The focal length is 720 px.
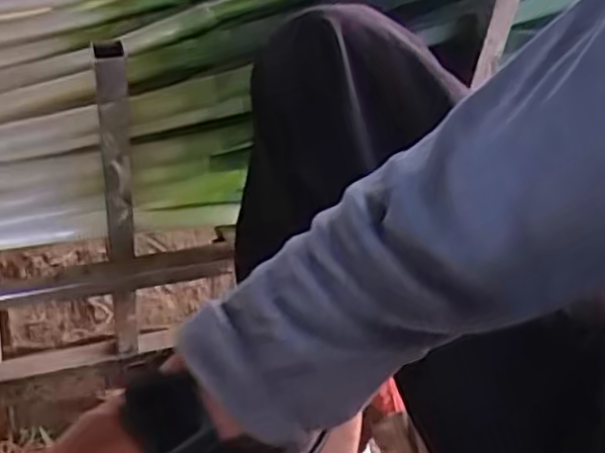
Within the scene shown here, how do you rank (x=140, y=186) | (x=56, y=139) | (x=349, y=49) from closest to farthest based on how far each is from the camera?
(x=349, y=49) < (x=56, y=139) < (x=140, y=186)

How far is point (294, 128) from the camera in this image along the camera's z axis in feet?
2.082

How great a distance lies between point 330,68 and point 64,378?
52.0 centimetres

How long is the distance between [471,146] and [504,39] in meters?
0.380

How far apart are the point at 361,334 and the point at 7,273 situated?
30.60 inches

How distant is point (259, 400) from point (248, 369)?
0.68 inches

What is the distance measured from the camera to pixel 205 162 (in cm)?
71.3

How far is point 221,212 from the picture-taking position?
0.787m

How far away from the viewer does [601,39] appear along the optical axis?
0.283 metres

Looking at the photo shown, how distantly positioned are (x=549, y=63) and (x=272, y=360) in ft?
0.611

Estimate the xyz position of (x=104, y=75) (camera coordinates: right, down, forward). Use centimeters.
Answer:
(-18.7, -14.3, 67.6)

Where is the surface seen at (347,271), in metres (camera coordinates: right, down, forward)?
(0.021, 0.022, 0.352)

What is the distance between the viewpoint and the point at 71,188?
690 mm

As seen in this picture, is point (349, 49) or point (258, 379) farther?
point (349, 49)

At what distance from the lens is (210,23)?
0.710 m

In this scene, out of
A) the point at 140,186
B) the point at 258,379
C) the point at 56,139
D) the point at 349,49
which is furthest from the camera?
the point at 140,186

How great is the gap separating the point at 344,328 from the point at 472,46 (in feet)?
1.324

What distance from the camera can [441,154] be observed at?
35.0 centimetres

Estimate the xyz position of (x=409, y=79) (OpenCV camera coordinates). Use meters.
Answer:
(0.080, -0.110, 0.543)

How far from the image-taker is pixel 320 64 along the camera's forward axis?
57.6cm

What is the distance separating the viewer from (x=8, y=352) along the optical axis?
2.960ft

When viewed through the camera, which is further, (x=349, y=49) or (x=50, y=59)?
(x=50, y=59)

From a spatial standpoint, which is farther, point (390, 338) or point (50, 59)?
point (50, 59)
